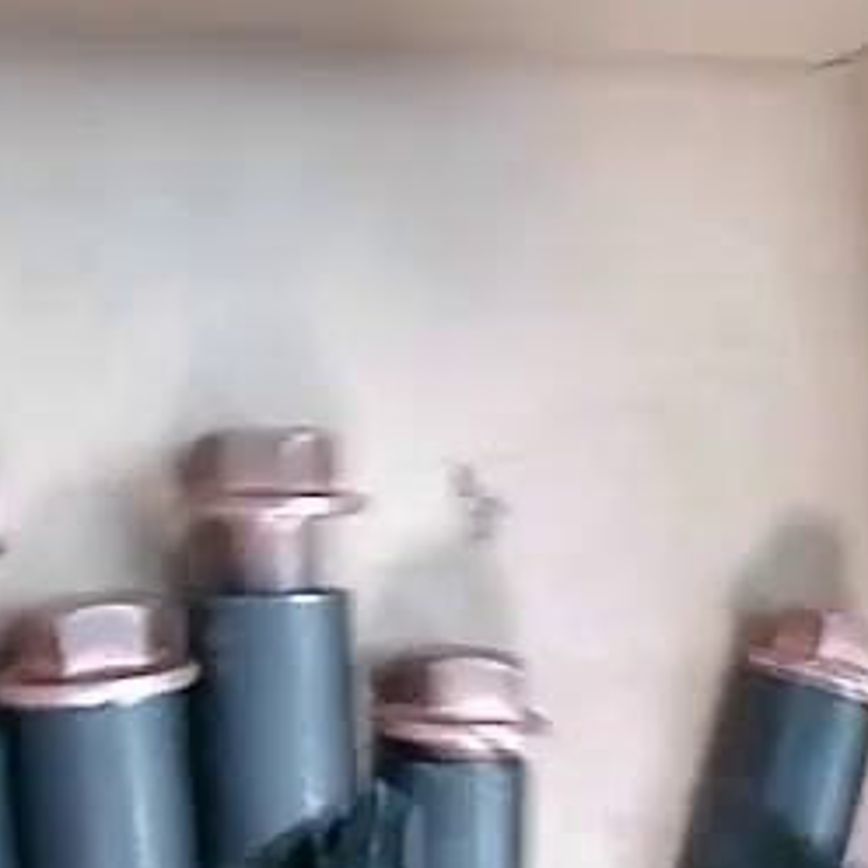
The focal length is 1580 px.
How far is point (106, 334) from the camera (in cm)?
19.3
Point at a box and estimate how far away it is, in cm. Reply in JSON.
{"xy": [677, 222], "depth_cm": 23.2}
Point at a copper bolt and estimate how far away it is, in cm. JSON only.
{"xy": [264, 488], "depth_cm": 19.1}
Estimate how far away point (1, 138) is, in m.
0.187
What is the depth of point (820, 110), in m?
0.242
